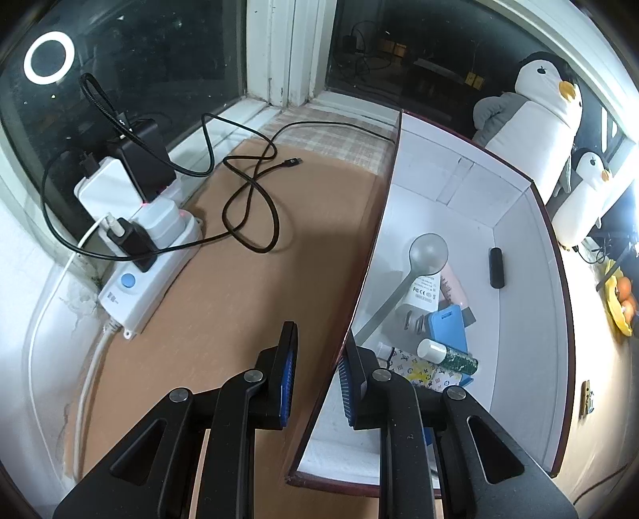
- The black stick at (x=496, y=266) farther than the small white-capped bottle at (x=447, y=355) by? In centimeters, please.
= 7.6
